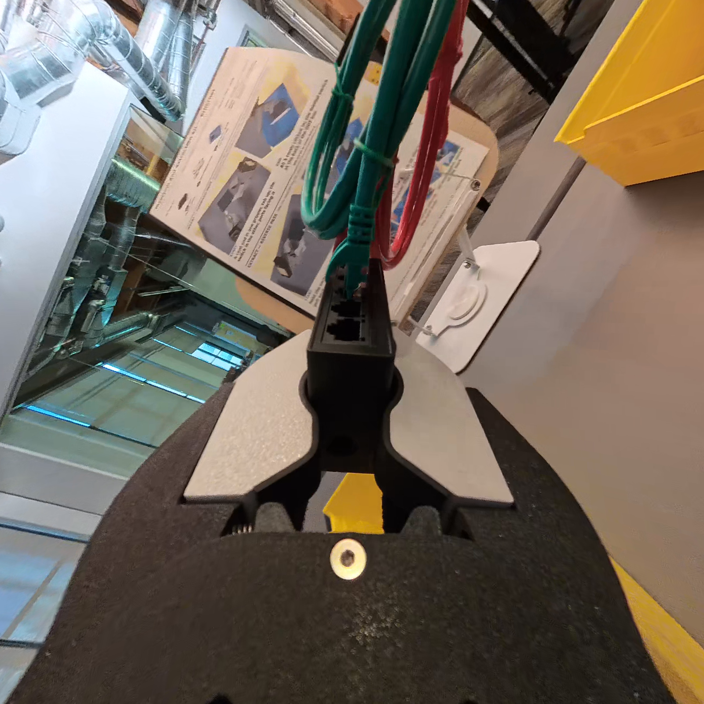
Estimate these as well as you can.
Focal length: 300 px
<question>Compute the norm of the vector from the board seen at x=267, y=172 to the black switch seen at x=352, y=323. Measure in m.</question>
<answer>0.394</answer>
<question>Tell me whether the board seen at x=267, y=172 is closer to the camera than point x=337, y=478. Answer yes or no.</question>
<answer>Yes</answer>
<question>What's the z-distance of the black switch seen at x=352, y=323 from the camera (m)?</question>
<answer>0.095</answer>
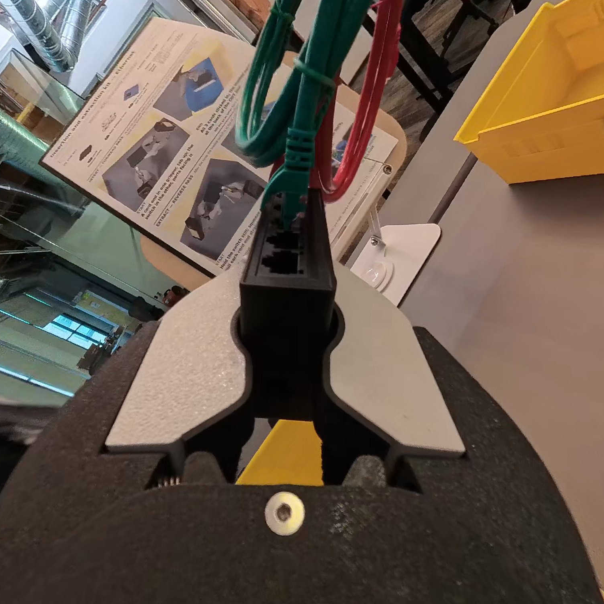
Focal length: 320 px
<question>Compute the norm of the vector from the single silver hex-socket screw seen at x=284, y=513 to the switch seen at x=287, y=277. Measure in m.</question>
<answer>0.050</answer>
<question>Tell me whether the switch seen at x=287, y=277 is closer to the camera than the single silver hex-socket screw seen at x=284, y=513. Answer yes or no.</question>
<answer>No</answer>
<question>What's the z-distance of point x=376, y=483 from the camera (m)?</question>
<answer>0.059</answer>
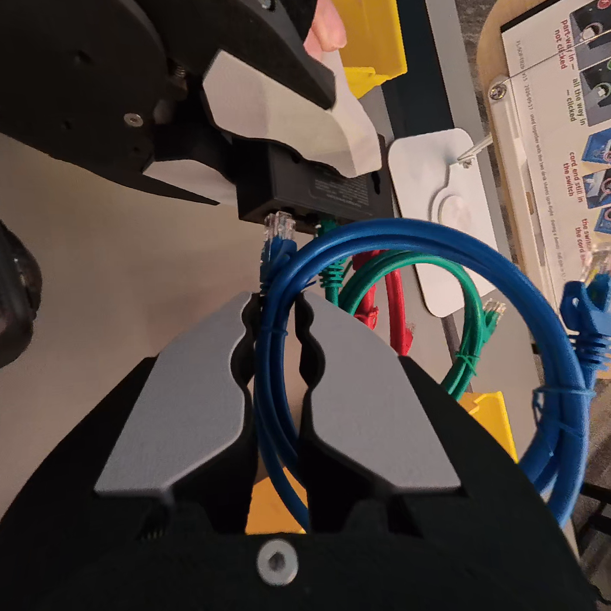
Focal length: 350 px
<question>Compute the norm of the vector from the switch seen at x=322, y=194 to point x=357, y=357. Measure in m.</question>
<answer>0.082</answer>
<question>Tell me whether point x=56, y=454 is closer to the camera than the switch seen at x=322, y=194. Answer yes or no.</question>
<answer>Yes</answer>
<question>What's the z-distance of point x=29, y=556 from the camera (m)?</question>
<answer>0.050</answer>
